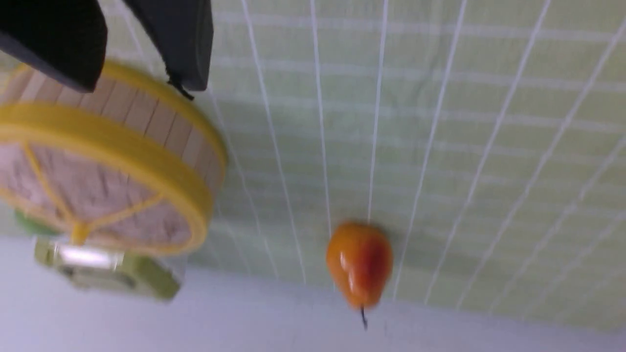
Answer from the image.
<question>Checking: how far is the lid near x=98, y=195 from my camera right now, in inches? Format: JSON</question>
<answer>{"answer_in": 15.1}</answer>
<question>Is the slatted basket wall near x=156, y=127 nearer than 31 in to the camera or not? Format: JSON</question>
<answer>{"answer": true}</answer>
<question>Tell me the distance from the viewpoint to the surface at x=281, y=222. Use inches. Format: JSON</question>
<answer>{"answer_in": 23.1}</answer>
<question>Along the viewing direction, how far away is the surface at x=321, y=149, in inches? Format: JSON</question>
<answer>{"answer_in": 17.1}</answer>
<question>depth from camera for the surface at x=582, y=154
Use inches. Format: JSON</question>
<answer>{"answer_in": 14.7}</answer>
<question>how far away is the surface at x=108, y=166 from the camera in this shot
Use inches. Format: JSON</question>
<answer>{"answer_in": 14.2}</answer>
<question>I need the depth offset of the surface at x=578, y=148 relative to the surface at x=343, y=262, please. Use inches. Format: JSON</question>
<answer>{"answer_in": -5.7}</answer>
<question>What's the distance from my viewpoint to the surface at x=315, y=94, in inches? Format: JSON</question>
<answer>{"answer_in": 14.6}</answer>
